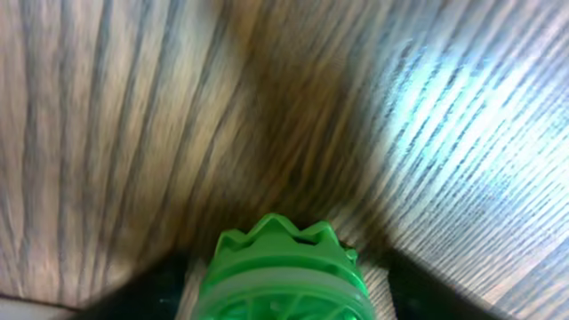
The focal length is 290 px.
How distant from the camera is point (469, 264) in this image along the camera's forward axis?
10.0cm

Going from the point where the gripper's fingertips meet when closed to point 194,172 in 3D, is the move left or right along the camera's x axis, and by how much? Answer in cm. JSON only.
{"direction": "left", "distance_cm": 2.4}

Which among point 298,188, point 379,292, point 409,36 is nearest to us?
point 409,36

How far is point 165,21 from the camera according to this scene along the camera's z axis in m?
0.06

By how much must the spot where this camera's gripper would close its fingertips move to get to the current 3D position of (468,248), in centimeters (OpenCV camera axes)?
(6.3, -0.5, 0.1)

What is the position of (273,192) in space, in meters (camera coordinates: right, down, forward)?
(-0.002, 0.010, 0.083)

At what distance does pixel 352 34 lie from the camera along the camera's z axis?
0.201ft

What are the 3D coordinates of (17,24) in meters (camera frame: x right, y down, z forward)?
(-0.056, -0.028, 0.060)

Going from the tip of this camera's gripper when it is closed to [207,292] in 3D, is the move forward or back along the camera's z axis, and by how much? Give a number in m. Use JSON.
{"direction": "back", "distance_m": 0.019}

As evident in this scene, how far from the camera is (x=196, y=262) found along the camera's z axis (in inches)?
3.91

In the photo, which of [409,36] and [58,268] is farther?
[58,268]

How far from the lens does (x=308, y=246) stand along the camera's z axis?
0.08 meters

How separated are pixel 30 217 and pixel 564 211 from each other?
0.539ft

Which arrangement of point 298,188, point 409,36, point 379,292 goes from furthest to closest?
1. point 379,292
2. point 298,188
3. point 409,36

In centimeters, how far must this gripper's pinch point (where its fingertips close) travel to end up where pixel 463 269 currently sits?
6.5

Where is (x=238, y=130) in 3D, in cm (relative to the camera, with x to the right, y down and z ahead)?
(-1.1, -0.7, 7.3)

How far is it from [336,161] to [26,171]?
0.09 m

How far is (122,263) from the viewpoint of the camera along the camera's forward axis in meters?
0.10

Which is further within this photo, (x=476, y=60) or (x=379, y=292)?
(x=379, y=292)

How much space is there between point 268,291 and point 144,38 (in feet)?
0.21

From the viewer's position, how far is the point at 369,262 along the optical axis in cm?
9.9

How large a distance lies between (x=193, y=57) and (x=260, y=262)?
53 mm

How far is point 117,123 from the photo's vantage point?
7.2 centimetres

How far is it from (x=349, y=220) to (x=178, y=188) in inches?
2.05

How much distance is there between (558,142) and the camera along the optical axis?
75 mm

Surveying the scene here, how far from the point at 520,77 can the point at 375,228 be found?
2.13 inches
